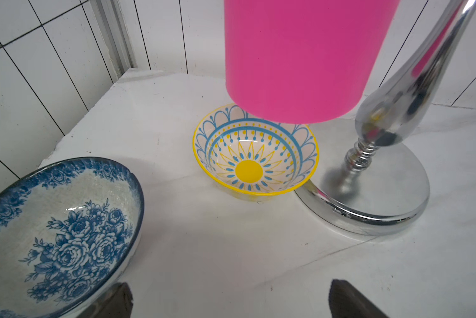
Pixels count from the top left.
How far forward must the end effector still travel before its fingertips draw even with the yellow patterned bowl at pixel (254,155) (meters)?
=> 0.170 metres
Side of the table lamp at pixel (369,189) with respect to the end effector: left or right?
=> right
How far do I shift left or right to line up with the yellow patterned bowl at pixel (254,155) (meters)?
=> 0.042 metres to the right
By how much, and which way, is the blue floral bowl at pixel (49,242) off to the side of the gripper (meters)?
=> 0.148 metres to the left
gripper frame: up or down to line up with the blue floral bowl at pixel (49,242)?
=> down
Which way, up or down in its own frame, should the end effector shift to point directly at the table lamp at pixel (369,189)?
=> down
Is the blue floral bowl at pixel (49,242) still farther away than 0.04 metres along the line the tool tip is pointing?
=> yes
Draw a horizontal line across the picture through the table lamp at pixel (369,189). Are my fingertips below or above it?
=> below
